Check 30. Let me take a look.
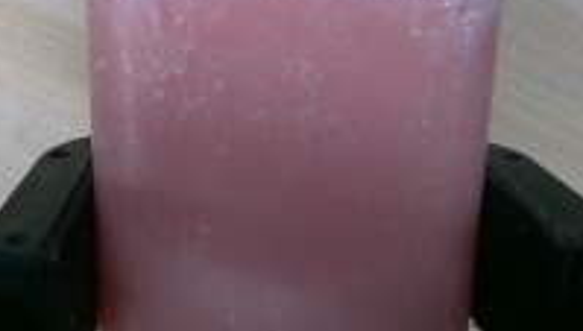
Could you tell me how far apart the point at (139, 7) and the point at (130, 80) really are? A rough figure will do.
0.01 metres

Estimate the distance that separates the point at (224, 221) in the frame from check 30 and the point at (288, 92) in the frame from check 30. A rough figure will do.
0.02 metres

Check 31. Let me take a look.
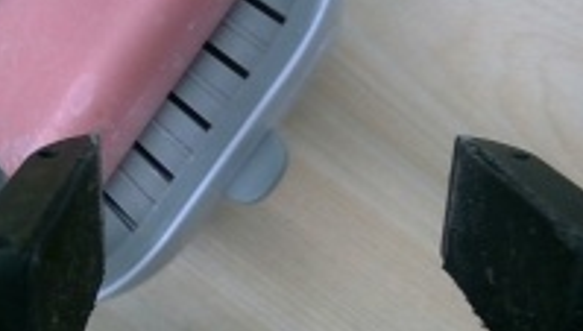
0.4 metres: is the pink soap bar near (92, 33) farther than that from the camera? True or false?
False

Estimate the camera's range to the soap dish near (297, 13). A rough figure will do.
0.16 metres

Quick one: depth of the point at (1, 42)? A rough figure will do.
0.15 metres

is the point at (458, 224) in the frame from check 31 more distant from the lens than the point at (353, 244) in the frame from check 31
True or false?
False

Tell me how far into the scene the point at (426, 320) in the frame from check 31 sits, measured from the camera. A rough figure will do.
0.22 metres

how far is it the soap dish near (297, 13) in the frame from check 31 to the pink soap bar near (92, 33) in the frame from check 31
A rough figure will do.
0.05 metres

